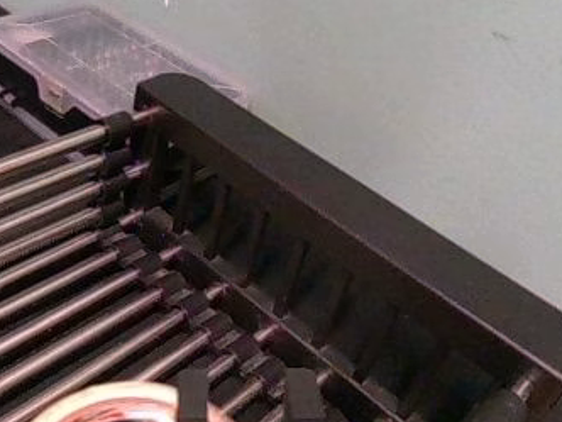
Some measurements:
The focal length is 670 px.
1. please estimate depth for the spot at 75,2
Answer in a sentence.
From where the picture was taken, the spot at 75,2 is about 0.450 meters away.
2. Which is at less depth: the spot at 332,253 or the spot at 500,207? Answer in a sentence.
In this photo, of the spot at 332,253 and the spot at 500,207, the one closer to the camera is the spot at 332,253.
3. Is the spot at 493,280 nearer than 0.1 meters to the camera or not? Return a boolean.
False
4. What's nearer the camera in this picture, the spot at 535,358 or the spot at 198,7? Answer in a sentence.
Measured from the camera, the closer of the spot at 535,358 and the spot at 198,7 is the spot at 535,358.
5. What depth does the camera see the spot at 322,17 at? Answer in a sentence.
Seen from the camera, the spot at 322,17 lies at a depth of 0.357 meters.
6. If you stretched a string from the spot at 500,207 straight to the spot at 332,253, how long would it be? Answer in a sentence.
The spot at 500,207 and the spot at 332,253 sit about 0.111 meters from each other.
